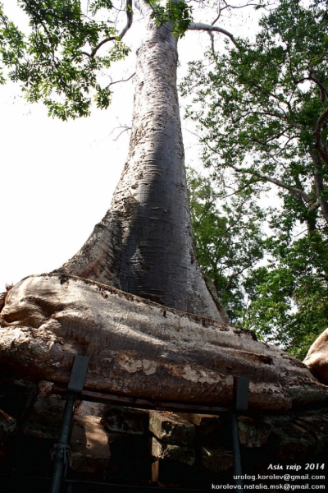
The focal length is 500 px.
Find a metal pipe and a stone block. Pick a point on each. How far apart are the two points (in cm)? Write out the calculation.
Metal pipe: at (236, 453), depth ≈ 453.5 cm
Stone block: at (88, 446), depth ≈ 484.4 cm
Offset in the image plane ≈ 138.1 cm
Depth offset = 484.4 - 453.5 = 30.9 cm
Straight-line distance = √(offset in the image plane² + depth offset²) = √(138.1² + 30.9²) = 141.5 cm
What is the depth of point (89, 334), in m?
4.631
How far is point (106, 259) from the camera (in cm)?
701.3
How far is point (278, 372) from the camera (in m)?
5.446
